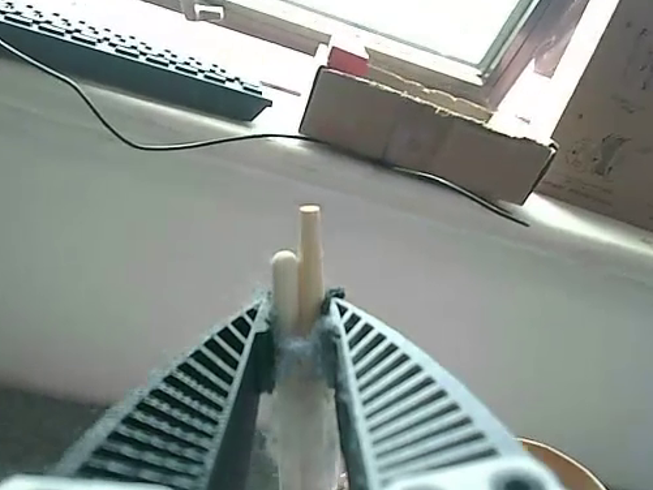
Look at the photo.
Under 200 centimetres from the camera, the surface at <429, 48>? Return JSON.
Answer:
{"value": true}
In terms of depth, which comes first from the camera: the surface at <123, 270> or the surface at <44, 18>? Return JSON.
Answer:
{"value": "surface at <44, 18>"}
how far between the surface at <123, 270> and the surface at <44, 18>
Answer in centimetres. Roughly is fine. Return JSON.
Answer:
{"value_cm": 19}
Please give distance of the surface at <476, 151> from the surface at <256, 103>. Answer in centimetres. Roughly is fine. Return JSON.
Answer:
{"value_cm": 16}
